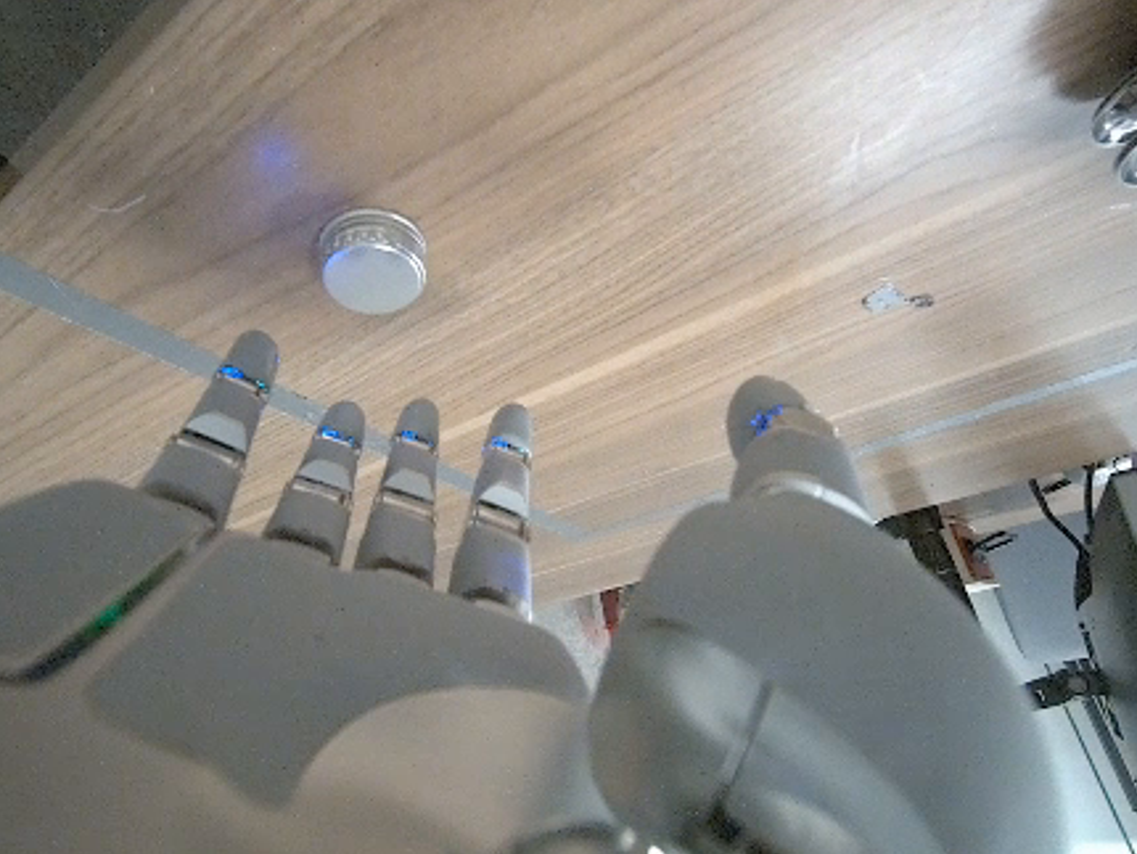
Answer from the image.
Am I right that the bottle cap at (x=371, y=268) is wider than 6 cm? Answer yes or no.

No.

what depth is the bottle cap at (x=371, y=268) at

The bottle cap at (x=371, y=268) is at a depth of 20.2 cm.

